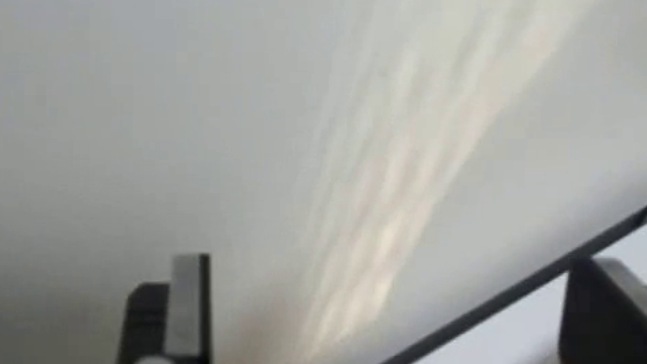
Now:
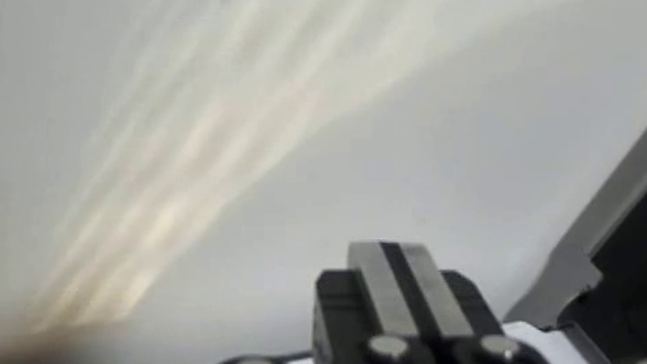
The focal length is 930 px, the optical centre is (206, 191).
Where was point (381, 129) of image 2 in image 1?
[550, 88]
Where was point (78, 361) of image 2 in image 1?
[351, 358]
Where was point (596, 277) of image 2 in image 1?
out of view
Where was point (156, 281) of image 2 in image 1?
[395, 279]
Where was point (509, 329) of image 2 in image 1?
out of view
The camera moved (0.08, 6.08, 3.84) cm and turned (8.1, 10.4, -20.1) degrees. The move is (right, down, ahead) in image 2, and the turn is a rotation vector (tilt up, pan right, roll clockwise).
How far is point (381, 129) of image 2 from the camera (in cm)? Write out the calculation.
Same point in image 1: (550, 88)
Lens distortion: small
Without the rotation = (550, 88) rotated by (-8.1, -10.4, 20.1) degrees = (363, 309)
Shift in y = 309 - 129 = 180 px
Pixels from centre = 309 - 191 = 118 px
Depth = (focal length * move down - pixels from centre * move ahead) / shift = (930 * 6.08 - 118 * 3.84) / 180 = (5654.4 - 453.12) / 180 = 5201.28 / 180 = 28.9 cm
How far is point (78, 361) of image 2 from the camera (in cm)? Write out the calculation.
Same point in image 1: (351, 358)
Lens distortion: small
Without the rotation = (351, 358) rotated by (-8.1, -10.4, 20.1) degrees = (95, 506)
Shift in y = 506 - 361 = 145 px
Pixels from centre = 506 - 191 = 315 px
Depth = (focal length * move down - pixels from centre * move ahead) / shift = (930 * 6.08 - 315 * 3.84) / 145 = (5654.4 - 1209.6) / 145 = 4444.8 / 145 = 30.7 cm
